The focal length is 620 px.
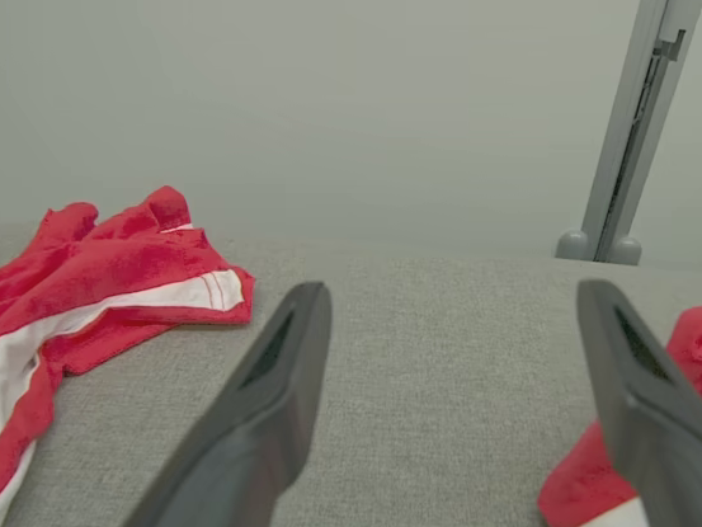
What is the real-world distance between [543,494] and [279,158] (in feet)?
1.942

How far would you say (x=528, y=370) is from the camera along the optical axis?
0.310 metres

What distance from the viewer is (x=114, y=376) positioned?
0.303 metres

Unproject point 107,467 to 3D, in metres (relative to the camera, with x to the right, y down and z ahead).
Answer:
(-0.091, 0.078, 0.256)

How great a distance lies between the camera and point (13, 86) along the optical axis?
2.467 ft

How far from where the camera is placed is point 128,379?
30.2cm

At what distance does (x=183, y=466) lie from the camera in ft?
0.244

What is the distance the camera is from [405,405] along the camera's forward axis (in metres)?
0.285

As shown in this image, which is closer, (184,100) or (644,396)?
(644,396)

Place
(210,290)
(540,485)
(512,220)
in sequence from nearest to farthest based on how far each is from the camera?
(540,485) → (210,290) → (512,220)

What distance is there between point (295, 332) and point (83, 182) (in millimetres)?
779

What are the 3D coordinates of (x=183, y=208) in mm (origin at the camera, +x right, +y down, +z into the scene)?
(-102, -34, 408)

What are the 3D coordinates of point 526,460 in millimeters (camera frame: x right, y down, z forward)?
(73, 84, 255)

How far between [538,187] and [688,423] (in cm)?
69.9

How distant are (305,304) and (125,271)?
0.266 meters

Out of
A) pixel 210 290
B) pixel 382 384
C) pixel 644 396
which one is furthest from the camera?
pixel 210 290

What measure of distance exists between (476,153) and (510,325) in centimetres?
41.0

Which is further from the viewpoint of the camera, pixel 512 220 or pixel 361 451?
pixel 512 220

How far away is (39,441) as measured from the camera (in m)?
0.269

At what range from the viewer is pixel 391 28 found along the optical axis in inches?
26.16

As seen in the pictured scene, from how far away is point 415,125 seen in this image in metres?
0.714

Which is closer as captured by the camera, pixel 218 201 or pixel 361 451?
pixel 361 451

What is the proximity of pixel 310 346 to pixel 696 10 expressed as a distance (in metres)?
0.699
